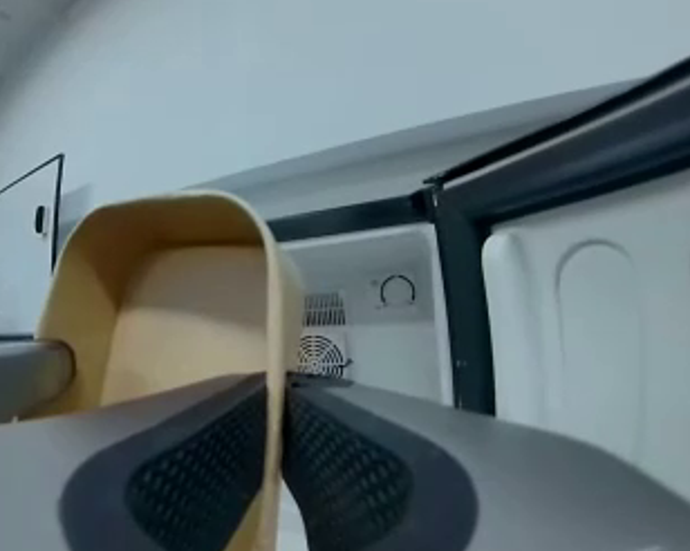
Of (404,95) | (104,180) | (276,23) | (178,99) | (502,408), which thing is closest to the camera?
(502,408)

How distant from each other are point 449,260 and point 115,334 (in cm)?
18.0

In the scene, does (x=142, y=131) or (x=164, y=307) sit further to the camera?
(x=142, y=131)

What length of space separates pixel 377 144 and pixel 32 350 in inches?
31.13

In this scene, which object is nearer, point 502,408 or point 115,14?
point 502,408

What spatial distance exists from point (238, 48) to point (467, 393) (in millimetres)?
1070

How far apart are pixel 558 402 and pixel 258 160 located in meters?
0.84

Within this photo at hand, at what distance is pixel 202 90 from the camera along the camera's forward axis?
895 mm

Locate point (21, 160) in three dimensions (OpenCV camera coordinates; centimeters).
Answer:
(-200.6, -64.2, 143.1)

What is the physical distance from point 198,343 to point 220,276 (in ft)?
0.10

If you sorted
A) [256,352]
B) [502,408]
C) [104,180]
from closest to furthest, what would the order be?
[256,352]
[502,408]
[104,180]

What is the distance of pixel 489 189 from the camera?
0.547 feet

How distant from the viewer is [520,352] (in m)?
0.16

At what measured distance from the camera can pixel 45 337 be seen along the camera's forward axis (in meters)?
0.12

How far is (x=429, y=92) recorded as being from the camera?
684 millimetres

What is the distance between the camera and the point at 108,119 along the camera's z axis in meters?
1.07

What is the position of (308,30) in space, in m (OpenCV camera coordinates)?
(-0.079, -0.666, 0.769)

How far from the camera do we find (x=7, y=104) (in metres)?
1.64

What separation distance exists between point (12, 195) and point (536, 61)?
7.038 ft

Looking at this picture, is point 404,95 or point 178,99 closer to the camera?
point 404,95

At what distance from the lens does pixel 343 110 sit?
74.9 cm

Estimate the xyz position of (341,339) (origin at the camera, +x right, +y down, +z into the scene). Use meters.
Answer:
(-0.004, 0.089, 0.483)

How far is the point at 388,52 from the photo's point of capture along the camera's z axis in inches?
27.78
